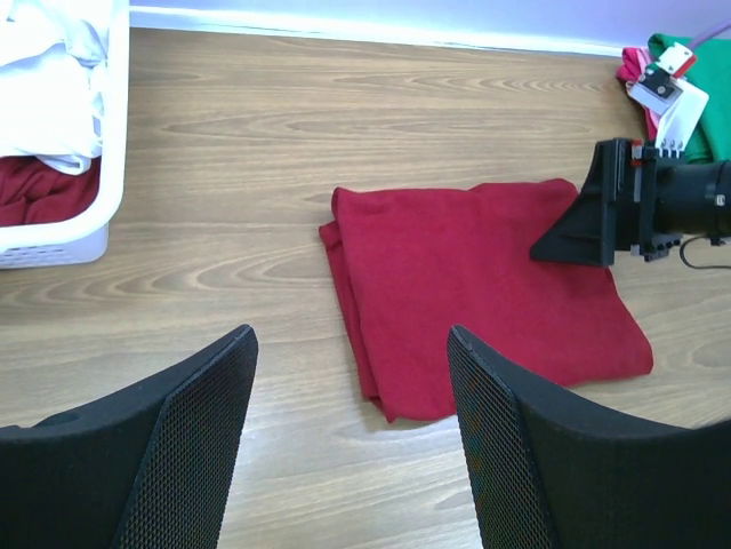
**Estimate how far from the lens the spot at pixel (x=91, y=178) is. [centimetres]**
37.2cm

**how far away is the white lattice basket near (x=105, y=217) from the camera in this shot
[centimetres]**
27.8cm

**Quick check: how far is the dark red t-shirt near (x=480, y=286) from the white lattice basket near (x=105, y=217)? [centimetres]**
30.9cm

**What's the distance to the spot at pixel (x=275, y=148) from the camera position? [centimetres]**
45.8cm

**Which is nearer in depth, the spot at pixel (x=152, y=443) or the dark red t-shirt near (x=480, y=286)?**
the spot at pixel (x=152, y=443)

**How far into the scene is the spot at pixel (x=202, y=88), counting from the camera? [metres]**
0.470m

